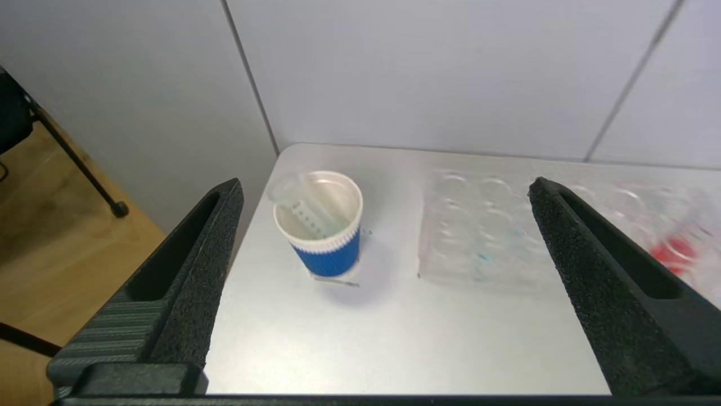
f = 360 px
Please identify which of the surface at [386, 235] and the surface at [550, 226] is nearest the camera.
The surface at [550, 226].
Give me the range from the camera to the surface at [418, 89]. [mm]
404mm.
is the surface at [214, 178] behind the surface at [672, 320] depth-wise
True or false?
True.
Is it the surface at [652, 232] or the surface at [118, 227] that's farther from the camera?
The surface at [118, 227].
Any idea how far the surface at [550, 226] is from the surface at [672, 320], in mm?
46mm.
